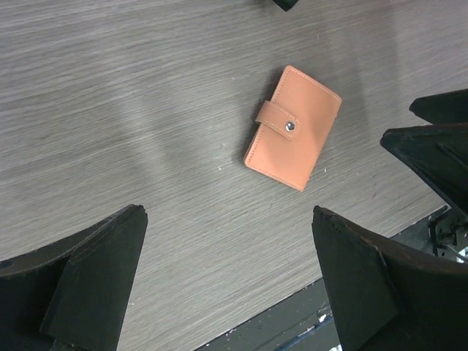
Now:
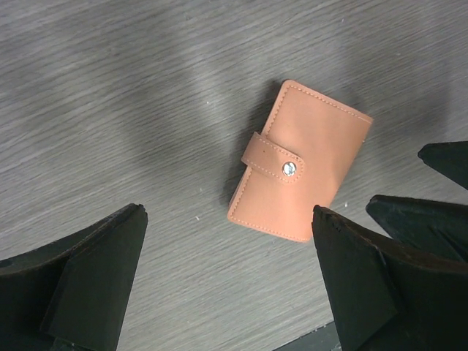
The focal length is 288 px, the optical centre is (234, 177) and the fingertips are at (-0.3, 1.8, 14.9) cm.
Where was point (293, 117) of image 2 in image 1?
[292, 90]
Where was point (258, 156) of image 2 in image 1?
[269, 115]
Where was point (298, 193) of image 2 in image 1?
[296, 147]
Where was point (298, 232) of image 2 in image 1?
[297, 180]
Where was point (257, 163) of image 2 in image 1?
[268, 120]
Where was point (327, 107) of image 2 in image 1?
[313, 86]
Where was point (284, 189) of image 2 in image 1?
[287, 142]
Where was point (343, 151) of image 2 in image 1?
[323, 120]
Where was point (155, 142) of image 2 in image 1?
[195, 103]
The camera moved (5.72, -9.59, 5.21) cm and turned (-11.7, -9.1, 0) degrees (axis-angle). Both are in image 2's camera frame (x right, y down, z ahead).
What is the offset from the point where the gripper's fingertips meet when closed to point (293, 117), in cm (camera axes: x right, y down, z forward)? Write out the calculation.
In image 1: (292, 90)
Lens distortion: small
Without the rotation = (292, 90) rotated by (11.7, 9.1, 0) degrees = (350, 14)
Parallax in y = 14 - 117 = -103 px
Pixels from centre = 14 - 177 = -163 px
Depth = (focal length * move down - pixels from centre * move ahead) / parallax = (288 * (-9.59) - (-163) * 5.21) / (-103) = (-2761.92 - (-849.23)) / (-103) = -1912.69 / (-103) = 18.6 cm
Right of the camera = (x - centre x) * depth / focal length = (293 - 234) * 18.6 / 288 = 3.8 cm
Down from the camera = (y - centre y) * depth / focal length = (117 - 177) * 18.6 / 288 = -3.9 cm
Offset = (right, down, depth) - fingertips = (3.8, -3.9, 18.6) - (-0.3, 1.8, 14.9) = (4.1, -5.7, 3.7) cm
Would the fingertips close on that exact spot? no
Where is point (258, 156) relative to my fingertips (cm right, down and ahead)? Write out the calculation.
In image 1: (269, 115)
Lens distortion: small
Without the rotation = (269, 115) rotated by (11.7, 9.1, 0) degrees = (321, 46)
Parallax in y = 46 - 156 = -110 px
Pixels from centre = 46 - 177 = -131 px
Depth = (focal length * move down - pixels from centre * move ahead) / parallax = (288 * (-9.59) - (-131) * 5.21) / (-110) = (-2761.92 - (-682.51)) / (-110) = -2079.41 / (-110) = 18.9 cm
Right of the camera = (x - centre x) * depth / focal length = (258 - 234) * 18.9 / 288 = 1.6 cm
Down from the camera = (y - centre y) * depth / focal length = (156 - 177) * 18.9 / 288 = -1.4 cm
Offset = (right, down, depth) - fingertips = (1.6, -1.4, 18.9) - (-0.3, 1.8, 14.9) = (1.9, -3.2, 4.0) cm
Would the fingertips close on that exact spot? no
